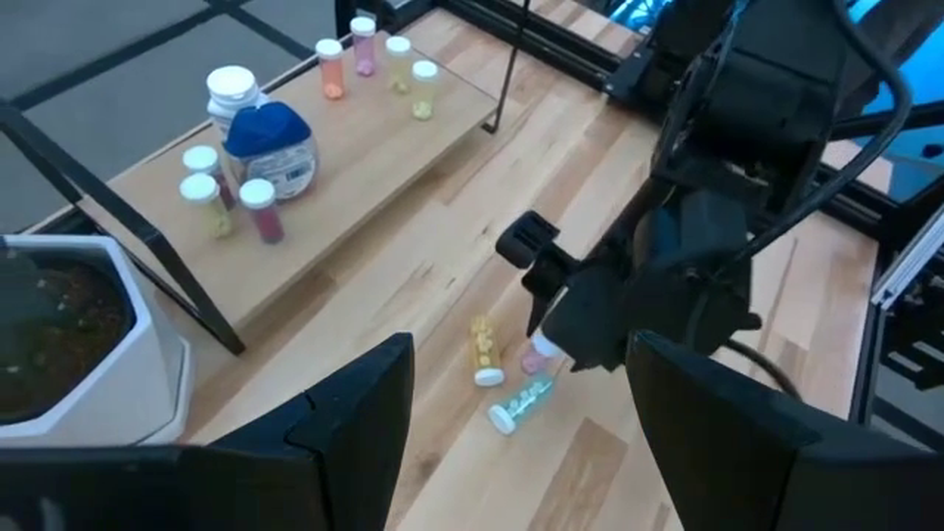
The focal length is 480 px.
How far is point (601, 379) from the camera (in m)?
0.468
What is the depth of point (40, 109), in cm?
157.9
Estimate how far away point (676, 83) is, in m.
0.651
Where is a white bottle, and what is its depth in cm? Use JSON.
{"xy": [238, 95], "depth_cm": 41.4}
